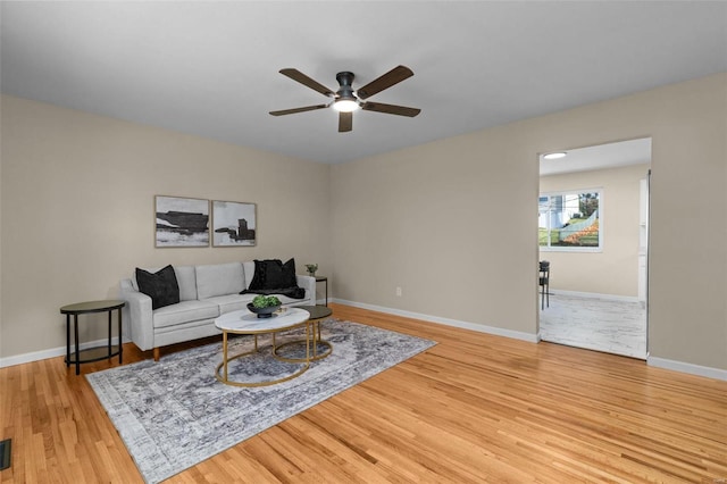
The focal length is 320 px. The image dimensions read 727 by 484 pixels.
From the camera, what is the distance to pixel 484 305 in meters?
4.42

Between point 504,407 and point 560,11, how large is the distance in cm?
277

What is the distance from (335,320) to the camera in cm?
494

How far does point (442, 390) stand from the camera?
2727 millimetres

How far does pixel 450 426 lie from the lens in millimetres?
2199

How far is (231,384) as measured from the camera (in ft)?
9.20

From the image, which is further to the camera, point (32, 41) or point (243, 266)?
point (243, 266)

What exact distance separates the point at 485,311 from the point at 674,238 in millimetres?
2107

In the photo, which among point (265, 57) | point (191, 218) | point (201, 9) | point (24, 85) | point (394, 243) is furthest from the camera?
point (394, 243)

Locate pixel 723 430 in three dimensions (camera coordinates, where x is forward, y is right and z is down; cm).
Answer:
(215, 240, 125)

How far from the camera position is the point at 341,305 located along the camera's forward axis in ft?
20.4

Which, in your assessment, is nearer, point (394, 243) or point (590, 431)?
point (590, 431)

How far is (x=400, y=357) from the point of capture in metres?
3.46

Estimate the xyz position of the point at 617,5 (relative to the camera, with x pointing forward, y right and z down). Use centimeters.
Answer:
(201, 159, -148)

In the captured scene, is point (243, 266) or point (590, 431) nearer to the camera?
point (590, 431)

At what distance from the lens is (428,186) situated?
5016 millimetres

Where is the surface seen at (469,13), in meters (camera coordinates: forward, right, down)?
(2.07, 0.68, -1.47)

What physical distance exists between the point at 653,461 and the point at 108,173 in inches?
218

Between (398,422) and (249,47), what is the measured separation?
2944mm

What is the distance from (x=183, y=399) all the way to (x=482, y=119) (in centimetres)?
428

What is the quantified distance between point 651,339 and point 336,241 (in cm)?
482

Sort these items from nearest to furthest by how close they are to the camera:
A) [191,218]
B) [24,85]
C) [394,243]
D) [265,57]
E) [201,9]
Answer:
[201,9]
[265,57]
[24,85]
[191,218]
[394,243]

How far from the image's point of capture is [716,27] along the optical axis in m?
2.23
